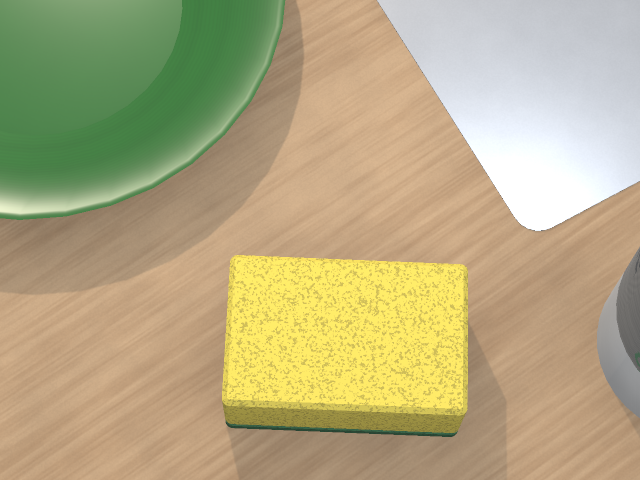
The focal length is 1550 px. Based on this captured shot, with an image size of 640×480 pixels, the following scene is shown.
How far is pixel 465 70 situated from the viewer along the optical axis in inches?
26.34

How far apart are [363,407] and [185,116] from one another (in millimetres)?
150

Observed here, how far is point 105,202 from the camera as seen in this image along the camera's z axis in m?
0.621

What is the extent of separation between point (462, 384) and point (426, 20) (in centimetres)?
17.9

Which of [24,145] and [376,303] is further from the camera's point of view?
[24,145]

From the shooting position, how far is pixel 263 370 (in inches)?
22.88

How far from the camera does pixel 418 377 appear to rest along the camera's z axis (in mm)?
581

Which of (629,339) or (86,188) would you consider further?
(86,188)

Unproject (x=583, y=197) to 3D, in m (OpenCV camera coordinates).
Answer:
(0.111, -0.018, 0.650)

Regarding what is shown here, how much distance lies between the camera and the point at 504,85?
66.7 centimetres

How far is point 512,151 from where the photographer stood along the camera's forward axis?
65.6cm

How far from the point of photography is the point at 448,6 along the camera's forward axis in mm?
680

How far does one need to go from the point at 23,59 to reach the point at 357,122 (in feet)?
0.478

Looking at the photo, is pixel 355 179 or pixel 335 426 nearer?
pixel 335 426

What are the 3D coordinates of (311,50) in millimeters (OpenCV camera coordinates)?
(-4, -82, 672)

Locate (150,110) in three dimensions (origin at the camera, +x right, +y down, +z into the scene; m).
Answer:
(-0.072, -0.055, 0.652)

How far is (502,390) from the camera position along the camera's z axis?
2.037 feet

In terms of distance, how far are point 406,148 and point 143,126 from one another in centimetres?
11.1

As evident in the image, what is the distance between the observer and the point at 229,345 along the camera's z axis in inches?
23.01

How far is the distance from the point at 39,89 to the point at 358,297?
173mm

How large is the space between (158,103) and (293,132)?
58mm
